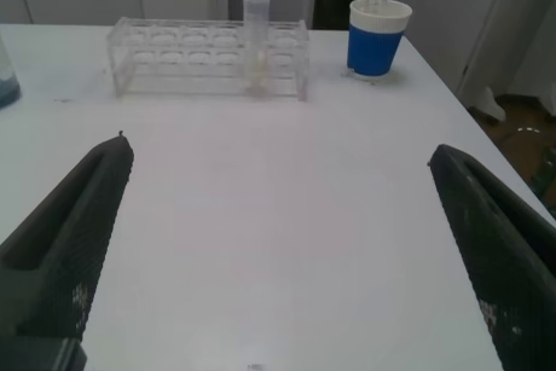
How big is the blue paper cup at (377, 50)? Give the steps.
Actual size: about 9.5 cm
Edge pixels: (376, 77), (381, 3)
Apparent size = sqrt((381 - 376)^2 + (77 - 3)^2) = 74 px
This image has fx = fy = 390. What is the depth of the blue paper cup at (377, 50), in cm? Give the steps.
Distance from the camera = focal length * actual size / apparent size = 390 * 9.5 / 74 = 50.1 cm
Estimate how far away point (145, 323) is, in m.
0.26
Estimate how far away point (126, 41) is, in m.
0.49
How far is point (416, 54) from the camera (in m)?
0.61
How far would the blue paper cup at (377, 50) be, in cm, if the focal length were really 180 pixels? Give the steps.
Distance from the camera = focal length * actual size / apparent size = 180 * 9.5 / 74 = 23.1 cm
